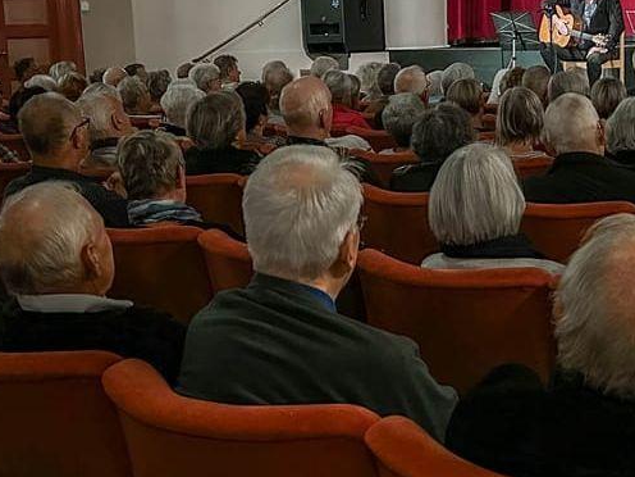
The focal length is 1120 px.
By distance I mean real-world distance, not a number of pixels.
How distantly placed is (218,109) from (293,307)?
246 centimetres

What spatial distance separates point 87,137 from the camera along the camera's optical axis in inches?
151

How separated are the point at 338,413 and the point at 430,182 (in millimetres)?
2335

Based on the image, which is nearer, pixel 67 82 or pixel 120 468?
pixel 120 468

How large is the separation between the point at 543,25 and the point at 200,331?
895cm

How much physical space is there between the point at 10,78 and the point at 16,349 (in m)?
10.8

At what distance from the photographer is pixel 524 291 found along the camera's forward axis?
7.38ft

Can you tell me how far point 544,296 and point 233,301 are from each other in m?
0.71

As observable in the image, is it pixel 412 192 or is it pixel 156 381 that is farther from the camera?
pixel 412 192

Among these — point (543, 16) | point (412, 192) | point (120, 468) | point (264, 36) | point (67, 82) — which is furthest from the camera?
point (264, 36)

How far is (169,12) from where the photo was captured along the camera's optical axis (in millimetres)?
12633

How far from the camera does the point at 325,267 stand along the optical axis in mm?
1954

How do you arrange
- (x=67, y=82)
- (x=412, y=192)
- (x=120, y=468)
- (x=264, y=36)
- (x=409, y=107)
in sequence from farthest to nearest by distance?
(x=264, y=36)
(x=67, y=82)
(x=409, y=107)
(x=412, y=192)
(x=120, y=468)

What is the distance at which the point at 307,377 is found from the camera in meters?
1.78

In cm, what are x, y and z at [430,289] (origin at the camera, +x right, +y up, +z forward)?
(24, -11, 236)

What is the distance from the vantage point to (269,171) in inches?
79.5

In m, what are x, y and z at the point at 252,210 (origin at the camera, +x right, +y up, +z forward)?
(-0.11, 0.05, 1.98)

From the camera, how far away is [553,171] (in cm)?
342

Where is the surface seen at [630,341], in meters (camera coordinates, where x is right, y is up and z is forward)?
(0.40, -0.13, 1.40)

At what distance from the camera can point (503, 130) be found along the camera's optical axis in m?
4.12

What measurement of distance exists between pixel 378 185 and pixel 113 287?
4.29 feet

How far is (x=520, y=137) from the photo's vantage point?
412 cm
